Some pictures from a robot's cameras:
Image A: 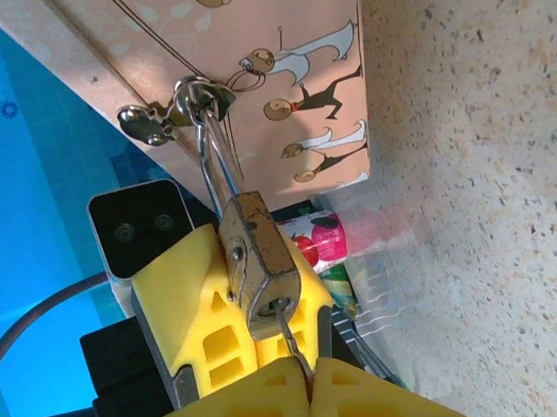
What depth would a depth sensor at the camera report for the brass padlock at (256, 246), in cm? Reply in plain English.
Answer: The brass padlock at (256, 246) sits about 9.4 cm away.
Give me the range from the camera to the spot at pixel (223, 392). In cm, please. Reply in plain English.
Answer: Approximately 7.5 cm.
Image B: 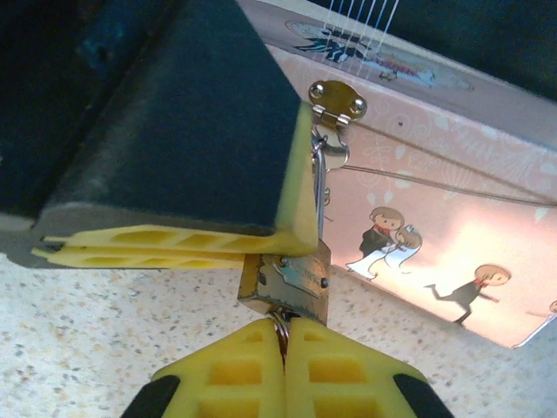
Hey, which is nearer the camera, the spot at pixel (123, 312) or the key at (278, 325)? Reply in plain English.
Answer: The key at (278, 325) is nearer the lens.
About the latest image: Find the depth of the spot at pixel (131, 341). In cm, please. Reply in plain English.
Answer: That's 16.3 cm.
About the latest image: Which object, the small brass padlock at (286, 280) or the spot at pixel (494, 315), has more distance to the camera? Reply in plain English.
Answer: I'd go with the spot at pixel (494, 315).
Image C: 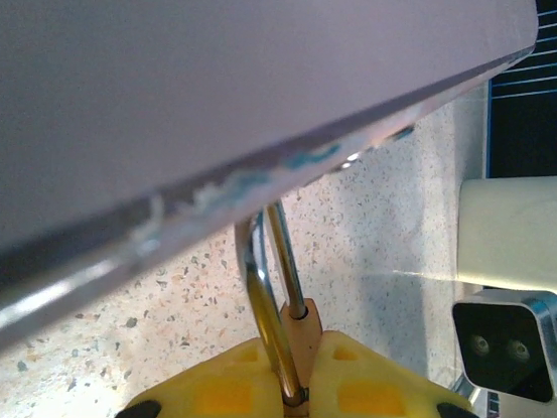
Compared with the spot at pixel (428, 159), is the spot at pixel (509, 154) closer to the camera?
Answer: No
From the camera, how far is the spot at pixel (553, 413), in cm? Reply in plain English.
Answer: About 16.0 cm.
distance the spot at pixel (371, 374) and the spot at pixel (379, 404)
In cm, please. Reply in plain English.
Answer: My estimate is 0.6 cm.
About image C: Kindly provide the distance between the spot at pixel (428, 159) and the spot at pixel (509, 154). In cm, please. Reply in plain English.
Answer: I get 32.8 cm.
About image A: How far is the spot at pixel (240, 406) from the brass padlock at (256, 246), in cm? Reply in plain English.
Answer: Straight line: 3.5 cm.
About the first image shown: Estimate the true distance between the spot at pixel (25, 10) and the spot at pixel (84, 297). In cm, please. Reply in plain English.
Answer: Somewhere around 70.6 cm.
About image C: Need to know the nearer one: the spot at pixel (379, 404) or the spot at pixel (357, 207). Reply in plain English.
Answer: The spot at pixel (379, 404) is the nearer one.
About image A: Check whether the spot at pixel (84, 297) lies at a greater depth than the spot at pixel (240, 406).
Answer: Yes
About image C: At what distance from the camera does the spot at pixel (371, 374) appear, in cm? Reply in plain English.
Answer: 7.0 cm or so.
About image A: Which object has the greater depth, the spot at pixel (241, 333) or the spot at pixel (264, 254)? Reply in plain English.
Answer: That would be the spot at pixel (241, 333).
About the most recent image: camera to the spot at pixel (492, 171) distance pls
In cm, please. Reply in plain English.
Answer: I'd say 60.2 cm.
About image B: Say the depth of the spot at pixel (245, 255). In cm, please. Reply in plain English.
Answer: 9.2 cm, roughly.
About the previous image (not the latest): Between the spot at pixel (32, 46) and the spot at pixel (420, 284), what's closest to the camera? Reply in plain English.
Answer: The nearer one is the spot at pixel (32, 46).
